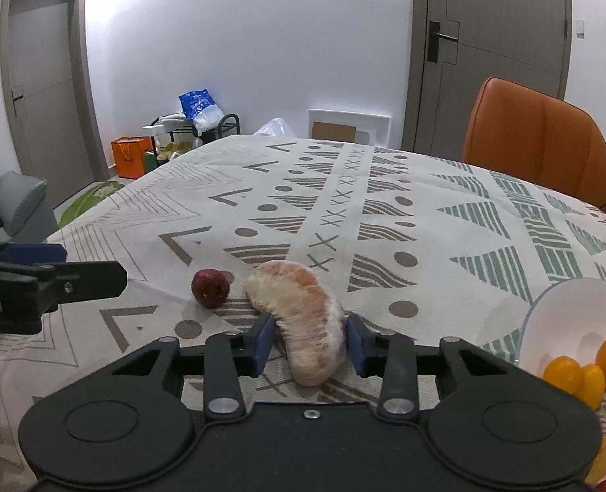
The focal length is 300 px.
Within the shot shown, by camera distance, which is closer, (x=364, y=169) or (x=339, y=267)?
(x=339, y=267)

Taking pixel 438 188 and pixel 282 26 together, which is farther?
pixel 282 26

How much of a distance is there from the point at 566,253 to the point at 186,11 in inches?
86.24

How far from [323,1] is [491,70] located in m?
0.939

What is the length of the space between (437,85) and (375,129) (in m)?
0.421

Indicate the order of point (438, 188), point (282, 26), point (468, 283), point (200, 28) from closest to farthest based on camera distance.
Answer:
point (468, 283) → point (438, 188) → point (282, 26) → point (200, 28)

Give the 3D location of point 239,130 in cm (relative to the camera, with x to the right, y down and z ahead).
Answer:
(-40.8, -73.6, 178.1)

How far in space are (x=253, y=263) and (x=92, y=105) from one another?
267.3 centimetres

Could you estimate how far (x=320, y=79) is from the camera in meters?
1.453

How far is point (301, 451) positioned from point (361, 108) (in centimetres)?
166.2

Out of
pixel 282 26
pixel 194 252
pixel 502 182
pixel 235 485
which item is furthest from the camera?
pixel 282 26

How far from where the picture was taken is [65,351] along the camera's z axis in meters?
0.141

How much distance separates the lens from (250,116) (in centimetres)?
170.6

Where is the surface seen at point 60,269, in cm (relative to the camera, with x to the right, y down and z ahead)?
(-10.6, 1.0, 9.8)

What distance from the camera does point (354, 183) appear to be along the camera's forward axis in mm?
316

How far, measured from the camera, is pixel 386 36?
3.934 feet

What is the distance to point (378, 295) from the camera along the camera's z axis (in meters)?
0.188

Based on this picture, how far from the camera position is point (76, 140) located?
1892 mm

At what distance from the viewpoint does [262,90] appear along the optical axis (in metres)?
1.588

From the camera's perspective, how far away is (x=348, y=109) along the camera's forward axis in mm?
1501

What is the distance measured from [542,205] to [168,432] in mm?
431

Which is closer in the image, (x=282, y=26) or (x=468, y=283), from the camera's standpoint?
(x=468, y=283)

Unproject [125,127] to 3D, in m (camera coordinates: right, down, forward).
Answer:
(-1.519, -1.010, 2.074)
